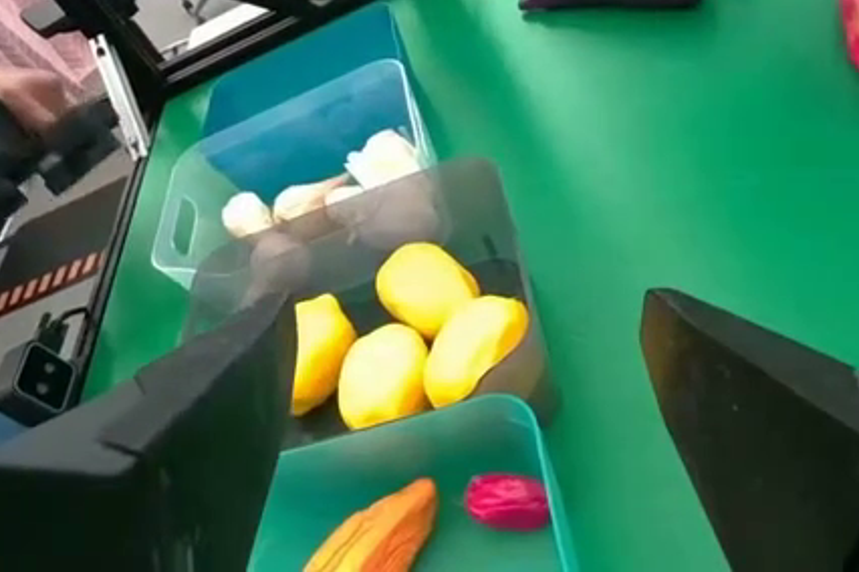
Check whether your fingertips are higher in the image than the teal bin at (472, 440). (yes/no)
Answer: Yes.
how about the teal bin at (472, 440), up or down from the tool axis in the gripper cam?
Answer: In this camera frame, the fingers aim at the teal bin at (472, 440) once they move down.
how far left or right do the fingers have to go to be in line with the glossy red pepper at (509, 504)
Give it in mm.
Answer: Compared with the fingertips, the glossy red pepper at (509, 504) sits off to the side by 35 mm right.
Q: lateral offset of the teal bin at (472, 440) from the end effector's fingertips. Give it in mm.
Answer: I need to move sideways to line up with the teal bin at (472, 440), and the move is 20 mm right.
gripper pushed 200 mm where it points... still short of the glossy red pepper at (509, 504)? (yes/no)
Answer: No.
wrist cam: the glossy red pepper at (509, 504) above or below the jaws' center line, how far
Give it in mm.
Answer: In the end effector frame, the vertical misalignment between the approach axis and the glossy red pepper at (509, 504) is 169 mm down.
